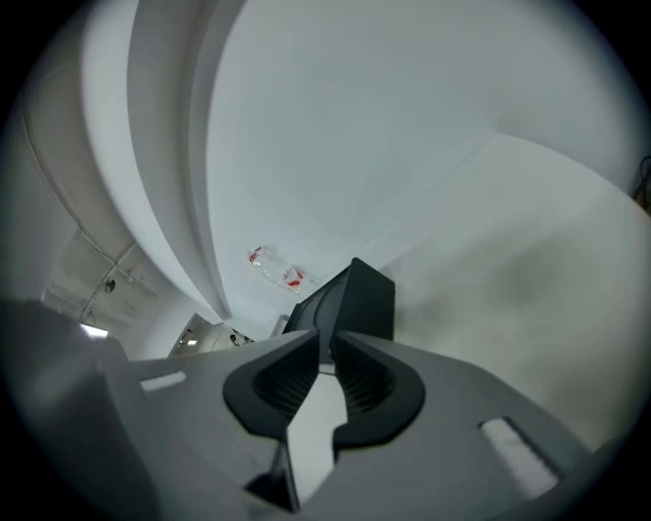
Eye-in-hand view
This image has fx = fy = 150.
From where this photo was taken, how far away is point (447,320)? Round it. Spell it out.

thirteen centimetres

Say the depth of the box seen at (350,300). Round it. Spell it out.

seventeen centimetres

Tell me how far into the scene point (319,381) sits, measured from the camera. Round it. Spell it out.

twenty-four centimetres

